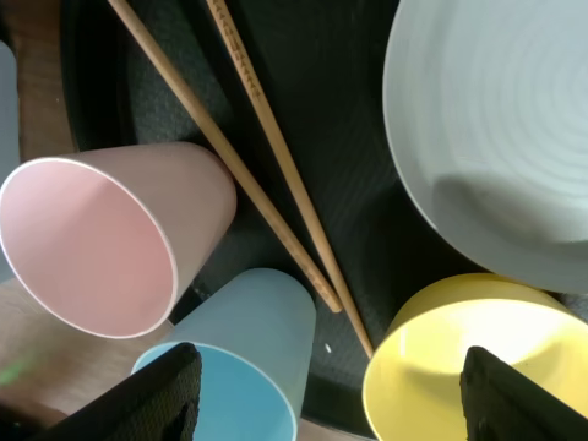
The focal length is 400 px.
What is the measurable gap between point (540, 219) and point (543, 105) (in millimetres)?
54

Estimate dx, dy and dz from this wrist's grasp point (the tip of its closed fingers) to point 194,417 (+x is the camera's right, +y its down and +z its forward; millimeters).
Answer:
(-31, 11, 0)

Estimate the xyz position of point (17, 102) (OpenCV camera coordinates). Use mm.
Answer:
(-162, -70, 247)

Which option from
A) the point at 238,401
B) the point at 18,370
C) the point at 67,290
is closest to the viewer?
the point at 67,290

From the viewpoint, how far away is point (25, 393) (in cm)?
36.4

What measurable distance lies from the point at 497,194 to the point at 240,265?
148 millimetres

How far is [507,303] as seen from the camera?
0.16m

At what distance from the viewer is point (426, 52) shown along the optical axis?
0.16m

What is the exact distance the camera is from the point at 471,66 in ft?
0.55

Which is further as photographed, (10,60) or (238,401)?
(10,60)

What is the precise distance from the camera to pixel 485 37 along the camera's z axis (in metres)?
0.16

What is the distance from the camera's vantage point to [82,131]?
21.9 cm

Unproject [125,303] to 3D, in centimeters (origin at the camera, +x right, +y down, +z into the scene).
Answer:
(-7.2, 3.6, 17.8)

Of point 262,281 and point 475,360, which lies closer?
point 475,360

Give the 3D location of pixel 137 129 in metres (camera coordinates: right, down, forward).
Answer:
(-0.086, -0.051, 0.228)

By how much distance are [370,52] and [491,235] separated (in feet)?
0.34

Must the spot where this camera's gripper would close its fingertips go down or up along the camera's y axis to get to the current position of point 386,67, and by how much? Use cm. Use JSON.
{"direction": "up", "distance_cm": 9.7}

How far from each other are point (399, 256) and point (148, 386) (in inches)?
6.40

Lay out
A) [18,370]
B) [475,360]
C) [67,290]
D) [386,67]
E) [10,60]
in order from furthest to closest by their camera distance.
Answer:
[18,370]
[10,60]
[67,290]
[386,67]
[475,360]

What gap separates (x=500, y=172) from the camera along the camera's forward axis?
0.590ft

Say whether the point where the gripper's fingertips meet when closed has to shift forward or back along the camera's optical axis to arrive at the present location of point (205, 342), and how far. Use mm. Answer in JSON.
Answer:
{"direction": "forward", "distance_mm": 67}

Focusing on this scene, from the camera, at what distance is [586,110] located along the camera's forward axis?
0.525ft

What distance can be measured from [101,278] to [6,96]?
135 mm

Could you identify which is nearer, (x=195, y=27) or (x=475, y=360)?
(x=475, y=360)

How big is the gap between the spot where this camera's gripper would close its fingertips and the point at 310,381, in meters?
0.18

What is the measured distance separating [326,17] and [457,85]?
0.07 m

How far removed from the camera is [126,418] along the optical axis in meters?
0.07
